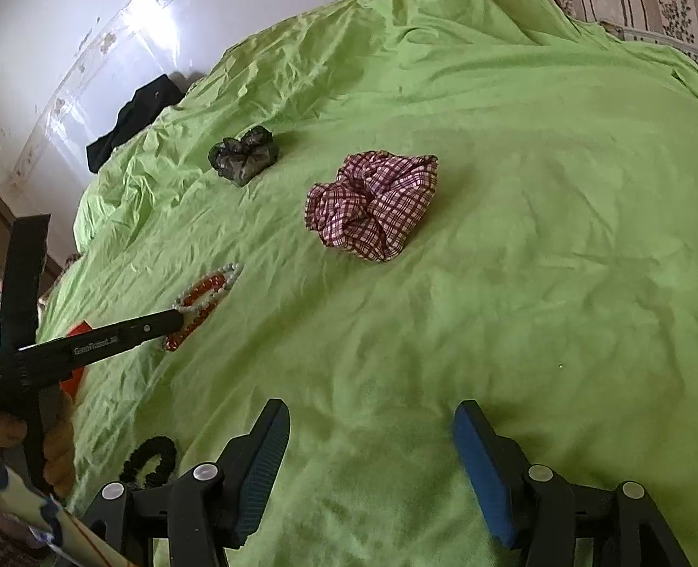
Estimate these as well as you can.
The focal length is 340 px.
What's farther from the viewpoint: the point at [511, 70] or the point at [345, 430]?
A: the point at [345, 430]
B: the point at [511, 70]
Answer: B
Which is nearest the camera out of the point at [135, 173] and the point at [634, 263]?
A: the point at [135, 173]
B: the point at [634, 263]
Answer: B
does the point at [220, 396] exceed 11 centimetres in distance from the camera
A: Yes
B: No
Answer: A
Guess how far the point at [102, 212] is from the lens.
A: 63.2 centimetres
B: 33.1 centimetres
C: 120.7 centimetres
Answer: A
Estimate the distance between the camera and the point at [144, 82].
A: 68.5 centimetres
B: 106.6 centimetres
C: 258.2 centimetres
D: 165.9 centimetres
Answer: A
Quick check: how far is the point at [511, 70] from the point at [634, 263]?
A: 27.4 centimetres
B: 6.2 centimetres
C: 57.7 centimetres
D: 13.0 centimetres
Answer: A
